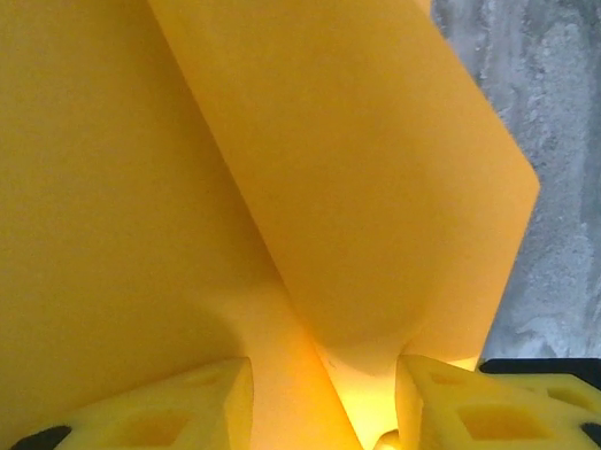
1. Estimate the distance that separates the spot at column 177, row 263 and the spot at column 277, row 410.
(a) 90 mm
(b) 45 mm
(c) 23 mm
(d) 12 mm
(b) 45 mm
2. Who is nearer to the camera, the spot at column 177, row 263 or the spot at column 277, row 410?
(a) the spot at column 177, row 263
(b) the spot at column 277, row 410
(a) the spot at column 177, row 263
3. How far is the spot at column 4, row 234 located from the spot at column 186, row 66?
(a) 118 mm
(b) 66 mm
(c) 37 mm
(d) 211 mm
(c) 37 mm
4. Now find how far the spot at column 149, row 158 is from the spot at column 136, row 274. (in mm) A rough figure will do.
20 mm
5. Let me know the depth of the spot at column 4, row 234.
(a) 93 mm
(b) 65 mm
(c) 131 mm
(b) 65 mm
6. How far does the camera sit from the spot at column 186, row 66?
(a) 72 mm
(b) 122 mm
(c) 43 mm
(d) 25 mm
(a) 72 mm
7. Does the gap between the lens and the spot at column 91, row 371 exceed 100 mm?
(a) No
(b) Yes
(a) No
